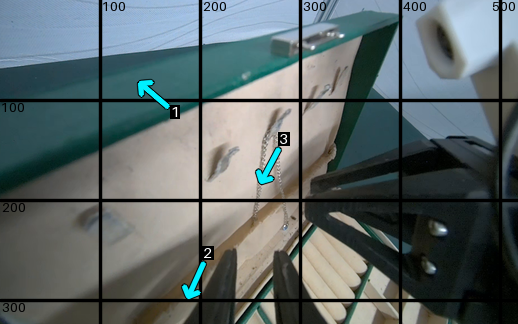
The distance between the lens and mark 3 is 0.125 m.
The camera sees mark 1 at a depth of 0.049 m.
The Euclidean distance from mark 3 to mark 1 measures 0.089 m.
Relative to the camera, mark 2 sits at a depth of 0.111 m.
